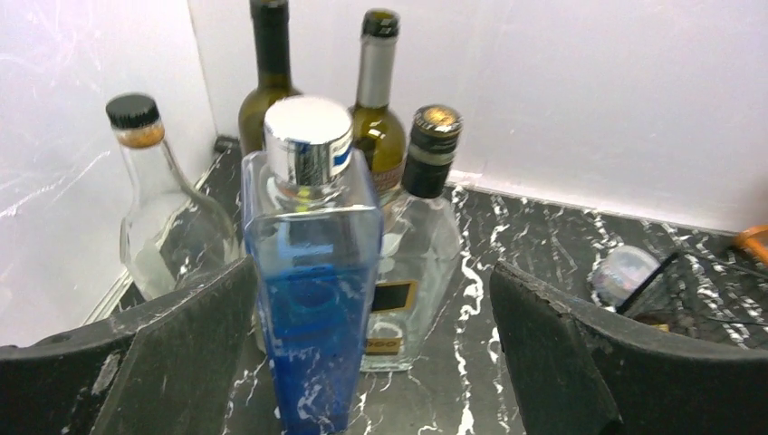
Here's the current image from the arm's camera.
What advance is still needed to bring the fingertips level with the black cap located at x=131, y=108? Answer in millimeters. around 124 mm
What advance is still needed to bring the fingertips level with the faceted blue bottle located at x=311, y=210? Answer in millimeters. around 26 mm
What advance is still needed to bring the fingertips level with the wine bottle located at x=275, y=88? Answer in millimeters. around 224 mm
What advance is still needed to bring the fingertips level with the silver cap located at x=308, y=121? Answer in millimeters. around 43 mm
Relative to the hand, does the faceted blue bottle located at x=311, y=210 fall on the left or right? left
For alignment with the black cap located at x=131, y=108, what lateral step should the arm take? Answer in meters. left 0.149 m
